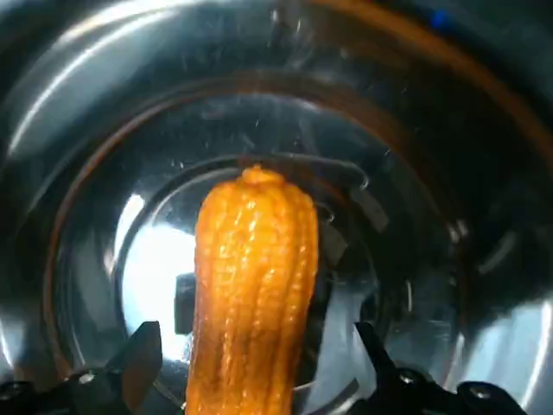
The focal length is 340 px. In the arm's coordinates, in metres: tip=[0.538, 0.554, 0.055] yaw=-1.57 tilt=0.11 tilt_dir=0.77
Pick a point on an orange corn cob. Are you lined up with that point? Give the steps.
Orange corn cob: at (252, 279)
Going straight down, the gripper lands at: (259, 326)
Error right in the image ~ 0.002 m
Error up in the image ~ 0.029 m
Image right, in the arm's axes = (cos(yaw), sin(yaw)) = (cos(-1.57), sin(-1.57)) = (0.001, -1.000)
Image up, in the arm's axes = (-sin(yaw), cos(yaw)) = (1.000, 0.001)
Move = error right * image right + error up * image up = 0.002 * (0.001, -1.000) + 0.029 * (1.000, 0.001) = (0.029, -0.002) m
Target = tip + move = (0.538, 0.554) + (0.029, -0.002) = (0.567, 0.552) m
Length of the move = sqrt(0.029**2 + (-0.002)**2) = 0.029 m
Lined up (within 0.02 m)? 0.029 >= 0.02, so no
